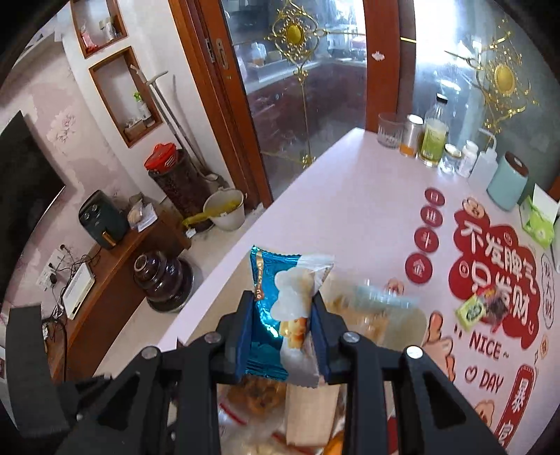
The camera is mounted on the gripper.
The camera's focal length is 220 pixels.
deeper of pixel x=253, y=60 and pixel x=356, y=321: pixel x=253, y=60
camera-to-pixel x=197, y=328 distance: 23.2 cm
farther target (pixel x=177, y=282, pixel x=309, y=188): pixel x=177, y=282
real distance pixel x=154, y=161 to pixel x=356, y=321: 117.8 cm
